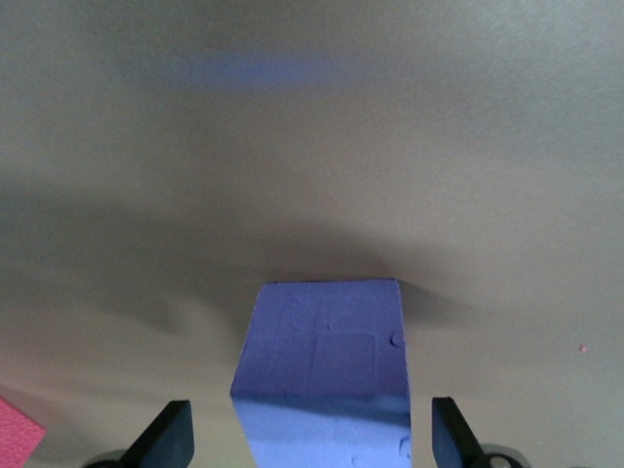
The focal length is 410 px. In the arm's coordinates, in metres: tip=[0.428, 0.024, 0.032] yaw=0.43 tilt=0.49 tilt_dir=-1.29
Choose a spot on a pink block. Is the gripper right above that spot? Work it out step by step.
Pink block: at (22, 434)
Where the gripper would land: (312, 403)
Gap right in the image ≈ -0.187 m
Gap up in the image ≈ -0.088 m
Image right, in the arm's axes = (cos(yaw), sin(yaw)) = (cos(0.43), sin(0.43)) = (0.909, 0.417)
Image up, in the arm's axes = (-sin(yaw), cos(yaw)) = (-0.417, 0.909)
Move = gap right × image right + gap up × image up = -0.187 × (0.909, 0.417) + (-0.088) × (-0.417, 0.909) = (-0.133, -0.158) m
Target = tip + move = (0.428, 0.024) + (-0.133, -0.158) = (0.295, -0.134) m
Distance to move = √((-0.133)² + (-0.158)²) = 0.207 m
Lined up (within 0.02 m)? 0.207 ≥ 0.02, so no
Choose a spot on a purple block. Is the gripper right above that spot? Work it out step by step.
Purple block: at (319, 392)
Where the gripper would land: (312, 403)
Gap right in the image ≈ 0.006 m
Gap up in the image ≈ 0.032 m
Image right, in the arm's axes = (cos(yaw), sin(yaw)) = (cos(0.43), sin(0.43)) = (0.909, 0.417)
Image up, in the arm's axes = (-sin(yaw), cos(yaw)) = (-0.417, 0.909)
Move = gap right × image right + gap up × image up = 0.006 × (0.909, 0.417) + 0.032 × (-0.417, 0.909) = (-0.008, 0.032) m
Target = tip + move = (0.428, 0.024) + (-0.008, 0.032) = (0.420, 0.056) m
Distance to move = √((-0.008)² + 0.032²) = 0.033 m
Lined up (within 0.02 m)? 0.033 ≥ 0.02, so no
